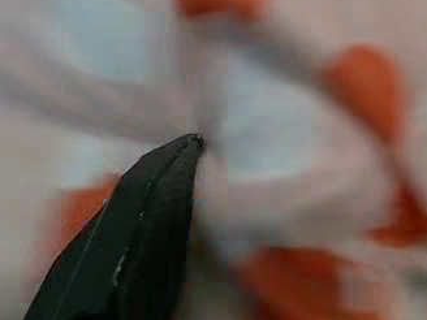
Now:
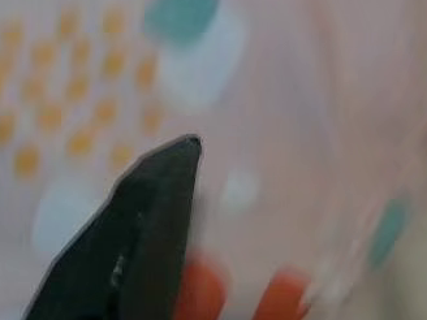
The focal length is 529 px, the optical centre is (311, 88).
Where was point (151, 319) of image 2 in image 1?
on the gripper
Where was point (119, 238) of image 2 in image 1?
on the gripper
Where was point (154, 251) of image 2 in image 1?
on the gripper
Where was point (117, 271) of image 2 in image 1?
on the gripper
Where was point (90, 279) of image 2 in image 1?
on the gripper
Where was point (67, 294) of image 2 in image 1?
on the gripper
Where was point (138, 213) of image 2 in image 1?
on the gripper
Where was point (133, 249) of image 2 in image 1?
on the gripper
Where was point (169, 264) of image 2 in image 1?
on the gripper
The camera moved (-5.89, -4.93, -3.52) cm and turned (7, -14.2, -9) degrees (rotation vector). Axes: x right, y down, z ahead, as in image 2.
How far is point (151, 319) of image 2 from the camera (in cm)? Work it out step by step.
Match in image 1: it moves with the camera, so can't triangulate
Depth by eye: about 8.0 cm
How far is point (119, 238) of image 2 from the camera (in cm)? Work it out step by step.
Match in image 1: it moves with the camera, so can't triangulate
Depth by eye: about 7.5 cm
